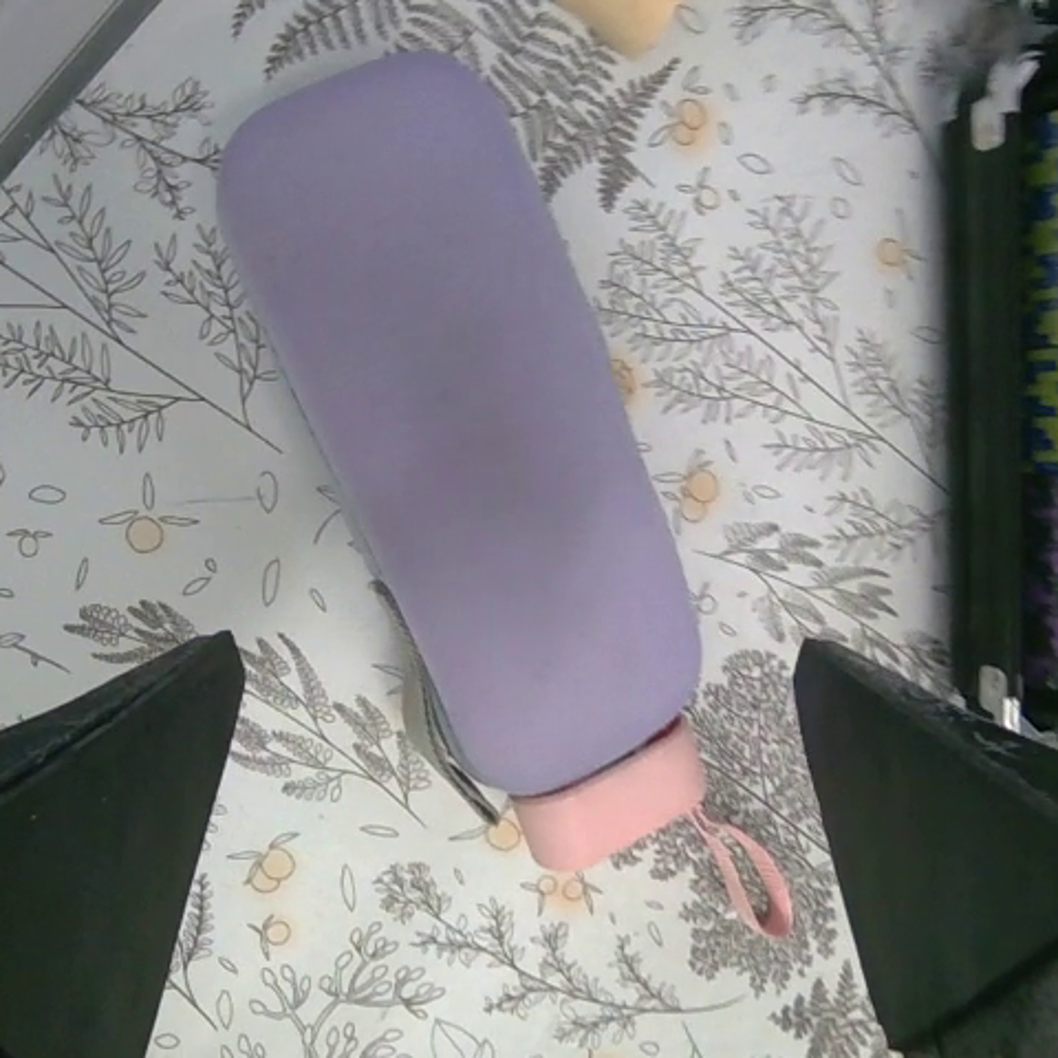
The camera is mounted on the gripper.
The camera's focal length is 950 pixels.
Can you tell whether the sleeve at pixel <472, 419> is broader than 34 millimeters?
yes
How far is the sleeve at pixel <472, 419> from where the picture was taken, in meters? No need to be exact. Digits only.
0.22
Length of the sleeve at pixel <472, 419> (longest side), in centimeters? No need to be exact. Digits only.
17
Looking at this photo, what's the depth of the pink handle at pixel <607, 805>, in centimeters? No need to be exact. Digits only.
25
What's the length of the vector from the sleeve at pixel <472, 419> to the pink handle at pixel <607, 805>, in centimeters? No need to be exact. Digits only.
11
